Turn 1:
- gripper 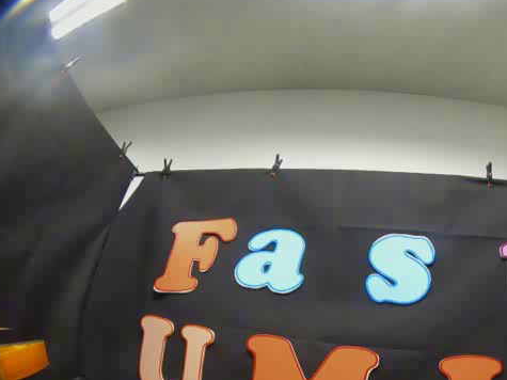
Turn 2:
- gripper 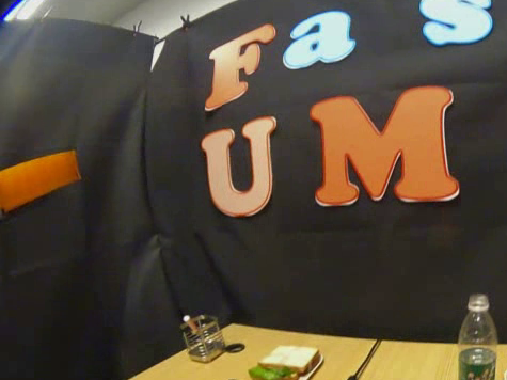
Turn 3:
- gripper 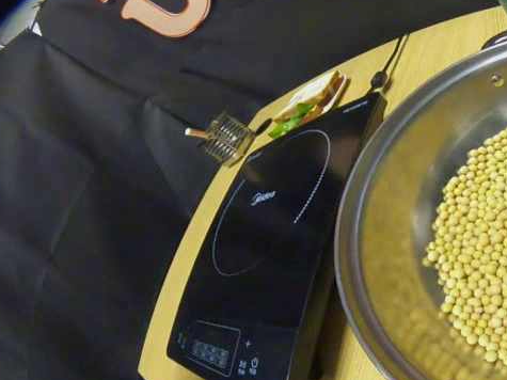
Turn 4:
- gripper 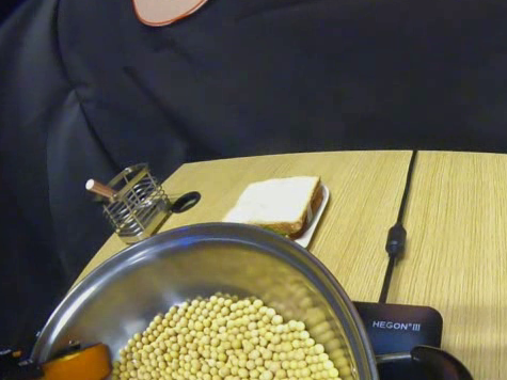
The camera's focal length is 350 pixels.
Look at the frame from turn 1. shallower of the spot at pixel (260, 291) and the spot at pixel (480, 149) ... the spot at pixel (260, 291)
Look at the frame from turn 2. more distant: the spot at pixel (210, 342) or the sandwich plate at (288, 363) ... the spot at pixel (210, 342)
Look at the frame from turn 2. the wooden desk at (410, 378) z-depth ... 0.50 metres
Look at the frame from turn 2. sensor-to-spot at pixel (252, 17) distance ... 0.99 metres
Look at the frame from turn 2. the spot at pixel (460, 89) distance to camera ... 0.65 metres
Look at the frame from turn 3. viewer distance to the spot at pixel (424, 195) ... 0.20 metres
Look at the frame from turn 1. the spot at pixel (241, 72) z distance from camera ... 2.70 metres
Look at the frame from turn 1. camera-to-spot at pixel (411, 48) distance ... 2.08 metres
